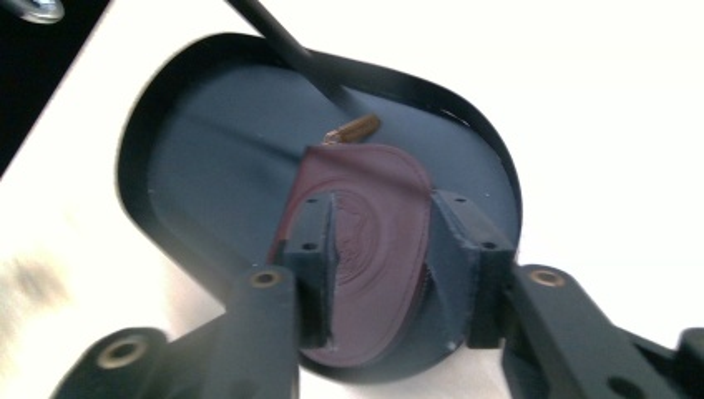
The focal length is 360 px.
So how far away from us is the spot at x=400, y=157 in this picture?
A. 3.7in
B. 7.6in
B
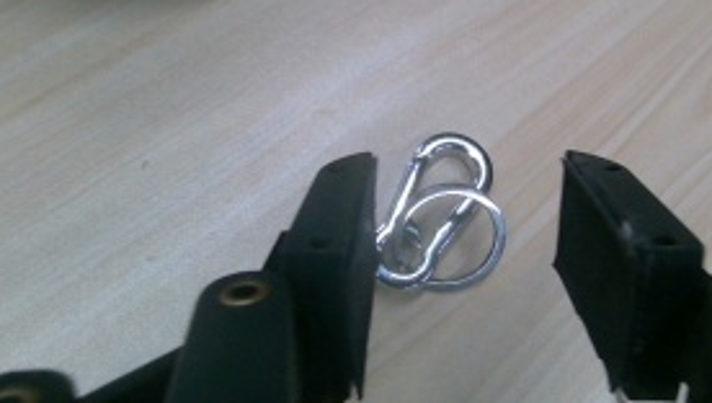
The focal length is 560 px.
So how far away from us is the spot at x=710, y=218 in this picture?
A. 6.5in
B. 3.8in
A
